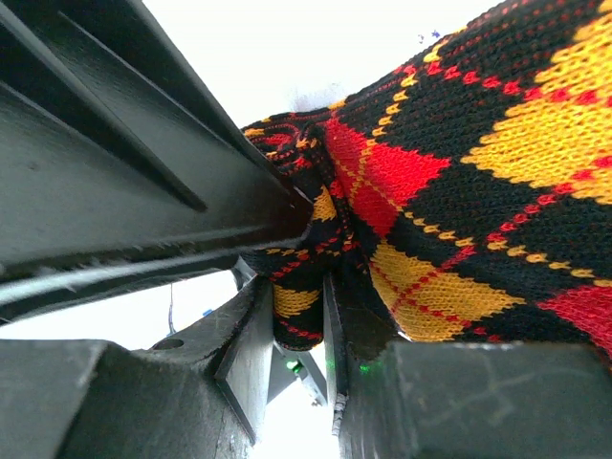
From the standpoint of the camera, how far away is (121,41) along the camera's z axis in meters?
0.078

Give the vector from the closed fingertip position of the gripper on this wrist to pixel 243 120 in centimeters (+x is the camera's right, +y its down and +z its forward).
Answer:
(-2.6, -6.7, 1.9)

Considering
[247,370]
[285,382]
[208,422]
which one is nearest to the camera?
[208,422]

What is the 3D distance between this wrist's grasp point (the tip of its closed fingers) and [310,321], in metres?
0.021

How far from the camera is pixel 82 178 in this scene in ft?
0.219

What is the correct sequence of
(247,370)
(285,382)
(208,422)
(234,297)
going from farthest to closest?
1. (285,382)
2. (234,297)
3. (247,370)
4. (208,422)

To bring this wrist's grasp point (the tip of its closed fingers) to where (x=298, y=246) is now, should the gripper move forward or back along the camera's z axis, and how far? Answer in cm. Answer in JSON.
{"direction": "back", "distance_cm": 3.0}

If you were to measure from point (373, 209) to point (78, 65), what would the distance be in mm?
76

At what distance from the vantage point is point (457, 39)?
2.54 inches

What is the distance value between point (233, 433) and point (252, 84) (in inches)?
4.70

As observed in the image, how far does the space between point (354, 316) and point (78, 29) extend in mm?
87

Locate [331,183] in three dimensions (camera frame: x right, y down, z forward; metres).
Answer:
(0.005, -0.014, 0.114)

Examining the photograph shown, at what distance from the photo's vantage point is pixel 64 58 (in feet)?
0.235

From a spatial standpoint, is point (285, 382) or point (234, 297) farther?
point (285, 382)

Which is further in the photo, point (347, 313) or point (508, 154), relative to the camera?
point (347, 313)

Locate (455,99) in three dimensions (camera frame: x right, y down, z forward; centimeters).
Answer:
(2.6, -2.4, 6.9)

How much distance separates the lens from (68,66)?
71 mm

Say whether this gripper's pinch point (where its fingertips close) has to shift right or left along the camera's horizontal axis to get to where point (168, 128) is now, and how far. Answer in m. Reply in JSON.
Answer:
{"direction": "left", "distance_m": 0.027}

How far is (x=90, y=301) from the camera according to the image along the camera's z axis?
0.107 metres

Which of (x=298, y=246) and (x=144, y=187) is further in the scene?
(x=298, y=246)

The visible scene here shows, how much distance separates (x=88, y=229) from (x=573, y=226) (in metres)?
0.083

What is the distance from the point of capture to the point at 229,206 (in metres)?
0.089

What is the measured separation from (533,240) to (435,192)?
0.022 meters

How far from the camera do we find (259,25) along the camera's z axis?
11.9 centimetres

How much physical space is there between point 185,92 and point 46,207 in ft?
0.132

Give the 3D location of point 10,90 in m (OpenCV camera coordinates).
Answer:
(-0.052, -0.023, 0.064)

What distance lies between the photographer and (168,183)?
78 millimetres
